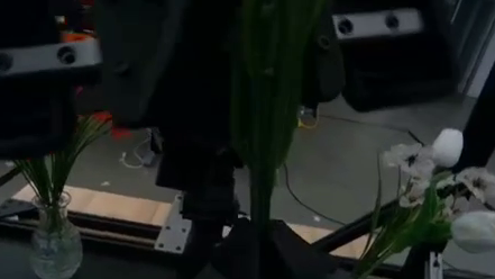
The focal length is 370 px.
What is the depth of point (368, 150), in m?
3.582
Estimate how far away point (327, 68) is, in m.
0.135
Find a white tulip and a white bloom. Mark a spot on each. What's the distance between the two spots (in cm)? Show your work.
White tulip: pixel (482, 227), depth ~ 27.6 cm
White bloom: pixel (482, 182), depth ~ 32.5 cm
Offset across the image ~ 4.8 cm
Depth offset = 32.5 - 27.6 = 4.9 cm
Total distance = sqrt(offset across the image**2 + depth offset**2) = sqrt(4.8**2 + 4.9**2) = 6.9 cm
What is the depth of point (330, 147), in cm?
348.5
